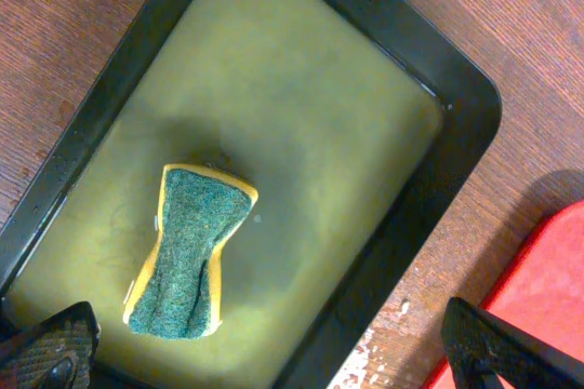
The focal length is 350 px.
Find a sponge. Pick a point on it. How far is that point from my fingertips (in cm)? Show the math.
Where the fingertips would meet: at (268, 319), depth: about 9.5 cm
Sponge: at (208, 200), depth: about 18.1 cm
Forward = object depth - fingertip depth = 18.1 - 9.5 = 8.6 cm
Right of the fingertips: about -3.2 cm
Down from the fingertips: about -3.1 cm
Straight-line distance = sqrt(forward^2 + right^2 + down^2) = sqrt(8.6^2 + (-3.2)^2 + (-3.1)^2) = 9.7 cm
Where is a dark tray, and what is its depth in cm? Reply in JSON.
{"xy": [387, 21], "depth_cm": 19.9}
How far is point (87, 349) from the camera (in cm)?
9.0
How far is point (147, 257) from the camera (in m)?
0.208
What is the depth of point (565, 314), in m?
0.290
